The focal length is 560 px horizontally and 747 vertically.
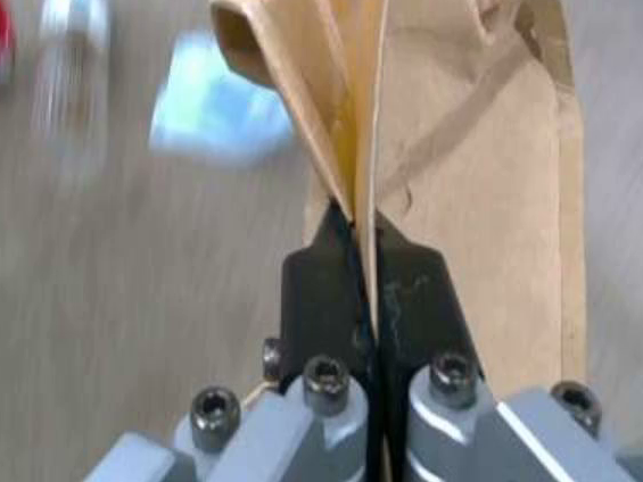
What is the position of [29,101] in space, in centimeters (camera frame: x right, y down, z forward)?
(-25.1, -9.0, 46.7)

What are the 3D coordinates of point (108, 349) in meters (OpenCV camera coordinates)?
(-0.150, 0.057, 0.385)

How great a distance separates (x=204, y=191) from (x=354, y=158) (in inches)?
13.70

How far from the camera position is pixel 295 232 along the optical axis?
467mm

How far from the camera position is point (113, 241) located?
424mm

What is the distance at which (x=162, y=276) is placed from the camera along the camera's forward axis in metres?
0.420

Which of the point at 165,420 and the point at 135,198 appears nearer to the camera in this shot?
the point at 165,420

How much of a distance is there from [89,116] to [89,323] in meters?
0.155

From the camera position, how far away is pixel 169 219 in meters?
0.445

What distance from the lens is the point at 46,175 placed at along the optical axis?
43.8 centimetres

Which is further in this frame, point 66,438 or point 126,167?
point 126,167

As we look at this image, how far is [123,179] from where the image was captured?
45.3 cm

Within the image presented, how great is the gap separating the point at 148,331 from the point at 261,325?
8.2 centimetres

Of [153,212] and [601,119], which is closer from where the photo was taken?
[153,212]

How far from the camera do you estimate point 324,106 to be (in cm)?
14.0

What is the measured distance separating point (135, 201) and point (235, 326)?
116 mm

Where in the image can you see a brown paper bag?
(450, 158)

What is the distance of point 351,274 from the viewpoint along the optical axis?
0.117m
